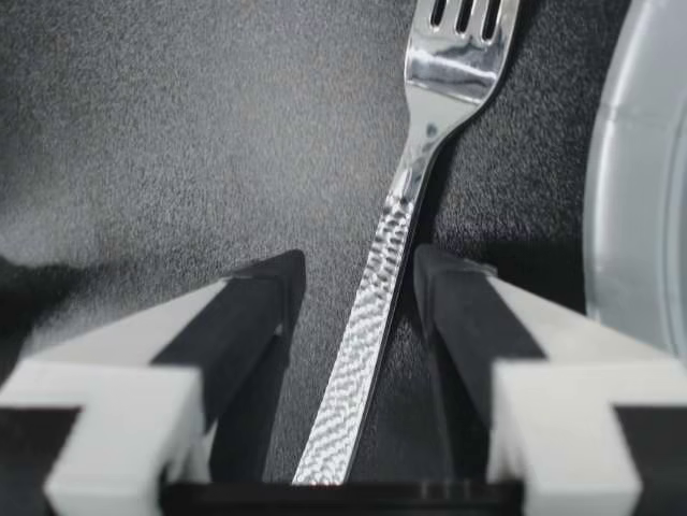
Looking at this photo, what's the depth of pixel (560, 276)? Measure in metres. 0.167
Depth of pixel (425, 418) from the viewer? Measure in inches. 7.2
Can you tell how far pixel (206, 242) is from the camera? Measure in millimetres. 203
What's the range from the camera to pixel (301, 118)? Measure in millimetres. 186
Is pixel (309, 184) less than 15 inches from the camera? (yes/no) yes
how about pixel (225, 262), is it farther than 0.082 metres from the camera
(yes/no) yes
